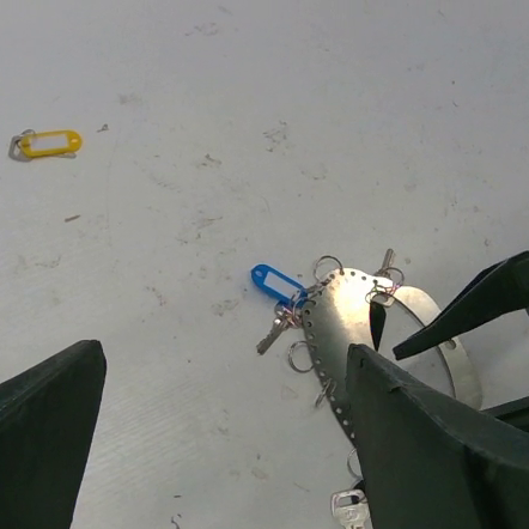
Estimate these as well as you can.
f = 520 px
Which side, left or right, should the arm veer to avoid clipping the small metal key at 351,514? left
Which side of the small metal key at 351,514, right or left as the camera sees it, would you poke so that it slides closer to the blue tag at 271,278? right
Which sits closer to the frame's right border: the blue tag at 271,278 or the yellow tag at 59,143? the blue tag
